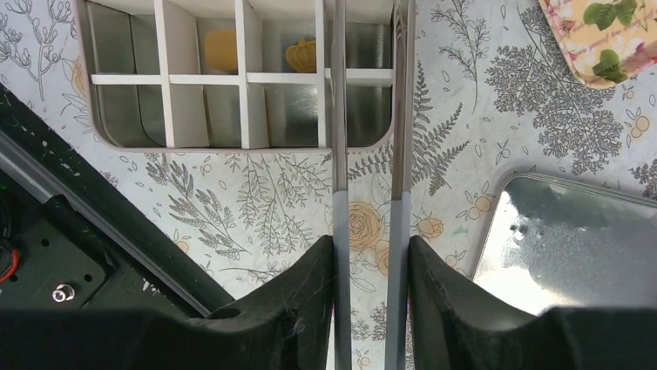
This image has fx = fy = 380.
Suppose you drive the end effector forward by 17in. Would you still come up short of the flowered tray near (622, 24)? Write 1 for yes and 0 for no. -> 0
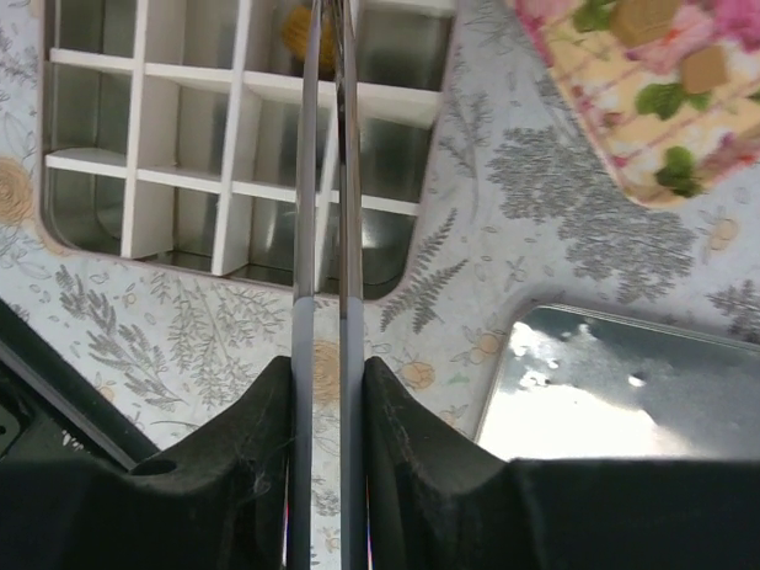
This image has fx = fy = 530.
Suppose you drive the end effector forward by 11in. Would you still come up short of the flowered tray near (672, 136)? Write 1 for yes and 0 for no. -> 0
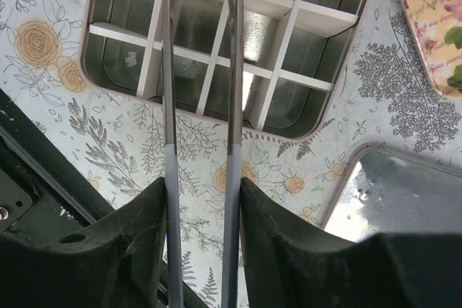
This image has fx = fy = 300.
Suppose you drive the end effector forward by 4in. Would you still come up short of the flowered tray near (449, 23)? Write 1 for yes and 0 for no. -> 1
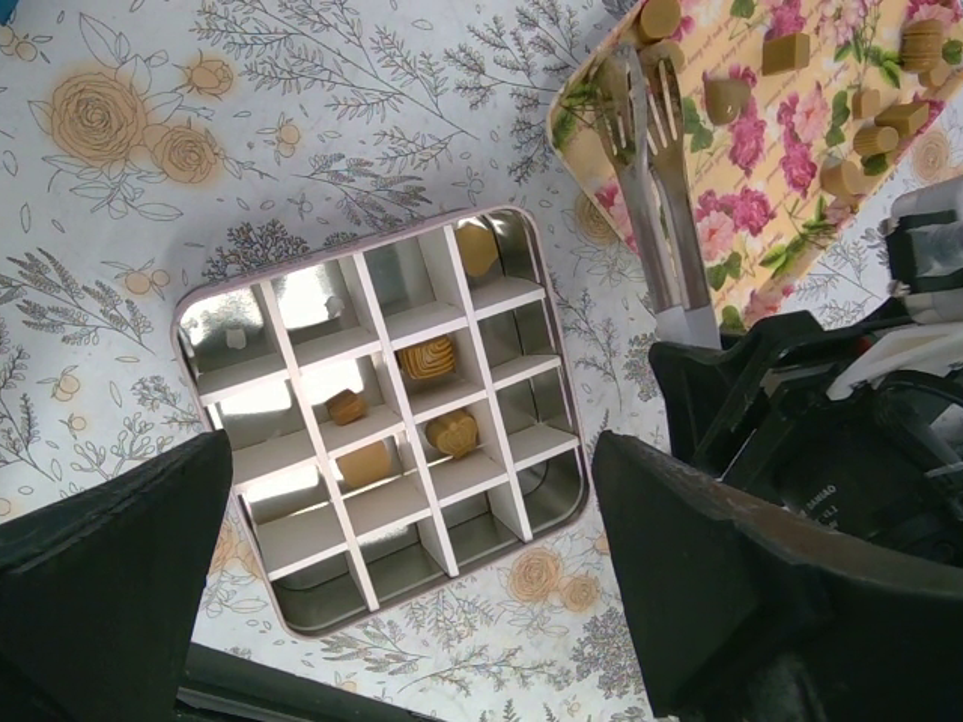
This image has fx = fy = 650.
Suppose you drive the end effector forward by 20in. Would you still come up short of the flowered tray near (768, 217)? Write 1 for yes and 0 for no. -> 0
